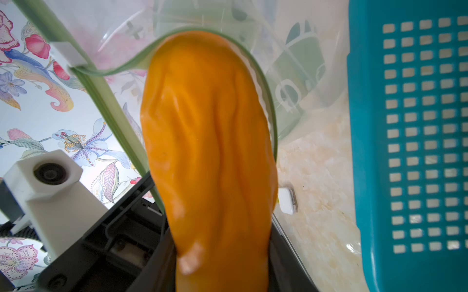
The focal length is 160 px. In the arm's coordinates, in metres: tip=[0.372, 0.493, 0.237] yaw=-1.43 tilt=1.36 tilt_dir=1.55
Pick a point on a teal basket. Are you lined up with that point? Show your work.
Teal basket: at (408, 56)
Where the gripper would land if it went straight down: (425, 197)
Gap right in the picture ≈ -0.032 m
Gap up in the picture ≈ 0.096 m
Picture right, in the arm's axes = (cos(yaw), sin(yaw)) = (cos(-1.43), sin(-1.43)) = (0.140, -0.990)
Picture up, in the arm's axes = (-sin(yaw), cos(yaw)) = (0.990, 0.140)
Move = gap right × picture right + gap up × picture up = -0.032 × (0.140, -0.990) + 0.096 × (0.990, 0.140) = (0.091, 0.045) m
Goal = tip + move = (0.372, 0.493) + (0.091, 0.045) = (0.463, 0.538) m
Distance to move = √(0.091² + 0.045²) = 0.102 m
Lined up (within 0.02 m)? 0.102 ≥ 0.02, so no
